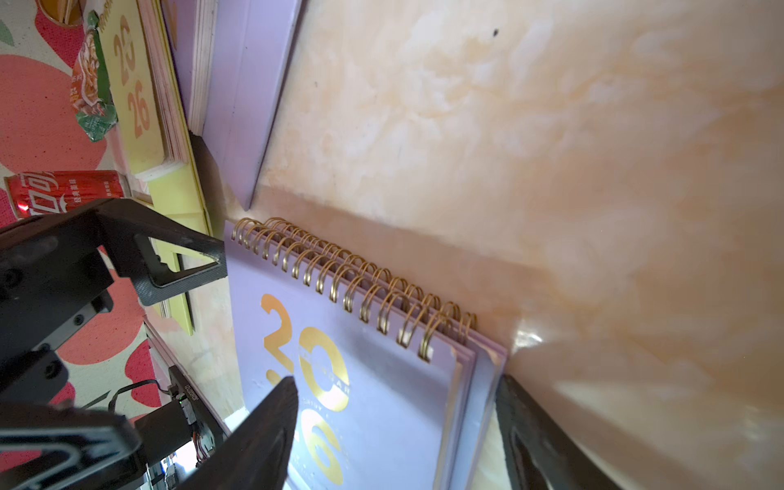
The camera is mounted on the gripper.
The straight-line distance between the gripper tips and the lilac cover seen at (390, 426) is 1.4cm.
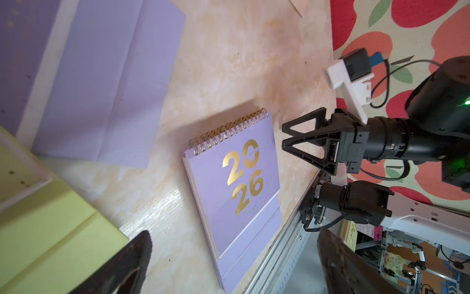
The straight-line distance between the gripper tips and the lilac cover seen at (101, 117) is 13.1cm.
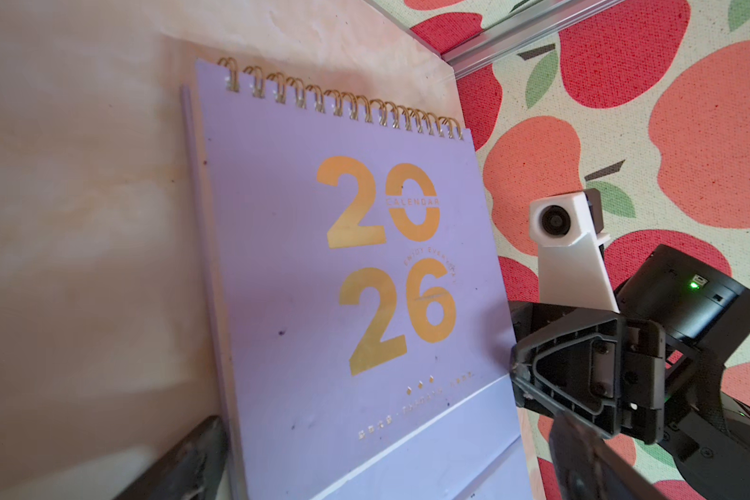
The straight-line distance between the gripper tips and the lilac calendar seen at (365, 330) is 3.4cm.
